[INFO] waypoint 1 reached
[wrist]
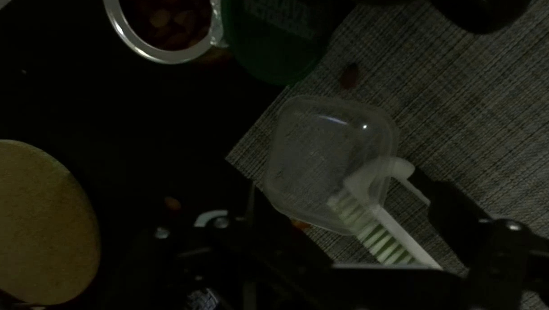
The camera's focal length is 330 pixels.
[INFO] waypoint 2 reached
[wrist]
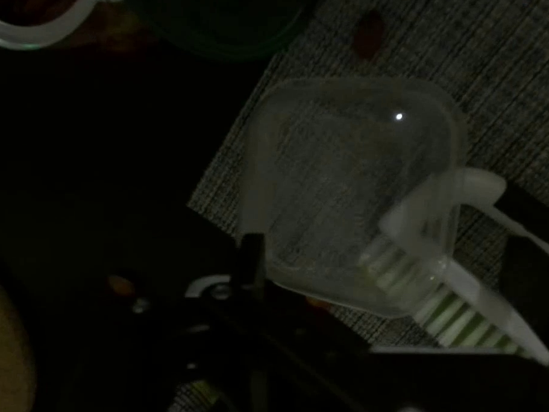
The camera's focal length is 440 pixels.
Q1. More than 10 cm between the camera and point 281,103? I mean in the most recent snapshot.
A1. Yes

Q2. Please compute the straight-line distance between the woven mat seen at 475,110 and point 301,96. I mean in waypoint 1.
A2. Best guess: 12.1 cm.

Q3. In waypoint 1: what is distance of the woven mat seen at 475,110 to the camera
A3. Roughly 22.4 cm from the viewpoint.

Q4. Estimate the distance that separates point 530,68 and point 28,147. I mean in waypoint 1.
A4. roughly 42.9 cm

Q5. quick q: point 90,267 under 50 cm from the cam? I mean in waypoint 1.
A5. Yes

